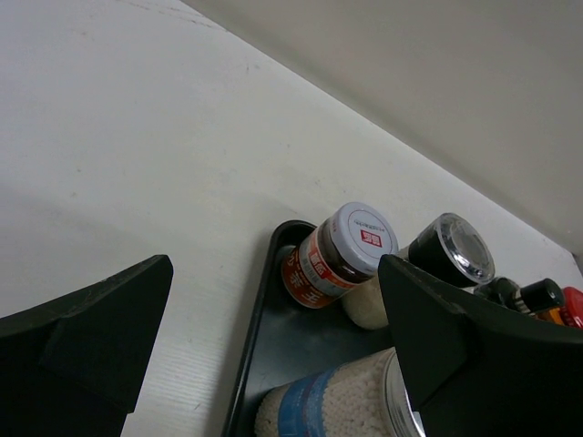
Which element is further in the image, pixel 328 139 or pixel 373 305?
pixel 328 139

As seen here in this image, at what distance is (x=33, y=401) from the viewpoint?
72 millimetres

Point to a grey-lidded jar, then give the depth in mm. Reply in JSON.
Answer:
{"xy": [342, 255], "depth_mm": 268}

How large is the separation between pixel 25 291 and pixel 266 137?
0.960 feet

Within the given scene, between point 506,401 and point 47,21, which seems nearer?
point 506,401

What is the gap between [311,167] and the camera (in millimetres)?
449

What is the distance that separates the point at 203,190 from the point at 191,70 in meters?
0.18

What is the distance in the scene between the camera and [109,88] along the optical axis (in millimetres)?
347

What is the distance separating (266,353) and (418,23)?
49.1 cm

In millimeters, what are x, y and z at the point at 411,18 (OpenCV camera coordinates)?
(179, -291, 499)

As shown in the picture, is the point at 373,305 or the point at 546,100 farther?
the point at 546,100

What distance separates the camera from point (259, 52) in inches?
20.73

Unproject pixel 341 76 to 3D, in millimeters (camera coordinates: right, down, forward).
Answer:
(92, -240, 579)

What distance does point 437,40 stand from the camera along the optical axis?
0.52m

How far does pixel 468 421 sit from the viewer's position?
0.256 ft

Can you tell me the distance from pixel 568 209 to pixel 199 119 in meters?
0.76

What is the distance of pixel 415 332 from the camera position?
0.351 feet

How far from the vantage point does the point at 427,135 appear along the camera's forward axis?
637 mm
